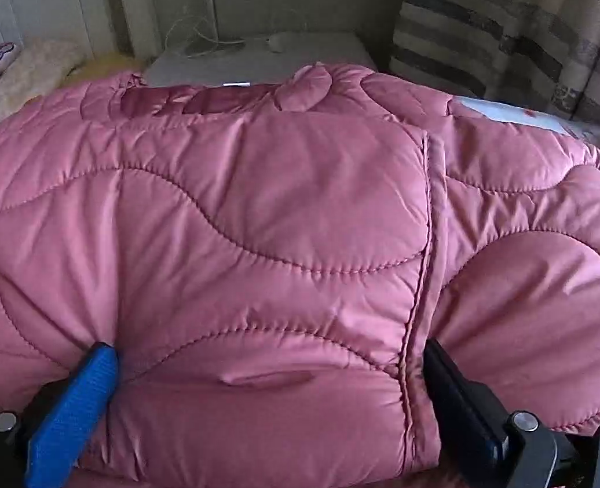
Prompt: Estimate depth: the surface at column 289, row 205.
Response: Around 4 inches.

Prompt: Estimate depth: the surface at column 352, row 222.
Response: Around 4 inches.

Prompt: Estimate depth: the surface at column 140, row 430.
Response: Around 3 inches.

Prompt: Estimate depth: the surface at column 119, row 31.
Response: Around 30 inches.

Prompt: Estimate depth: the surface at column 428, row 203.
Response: Around 4 inches.

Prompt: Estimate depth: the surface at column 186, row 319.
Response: Around 4 inches.

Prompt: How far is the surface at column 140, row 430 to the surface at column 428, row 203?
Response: Around 4 inches.

